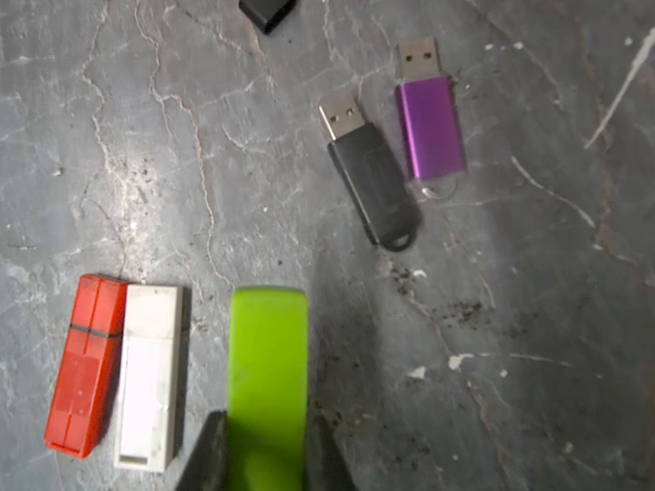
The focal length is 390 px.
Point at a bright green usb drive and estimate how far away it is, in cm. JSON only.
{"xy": [268, 337], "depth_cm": 9.1}
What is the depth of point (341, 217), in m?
0.137
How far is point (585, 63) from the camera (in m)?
0.135
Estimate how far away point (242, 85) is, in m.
0.145
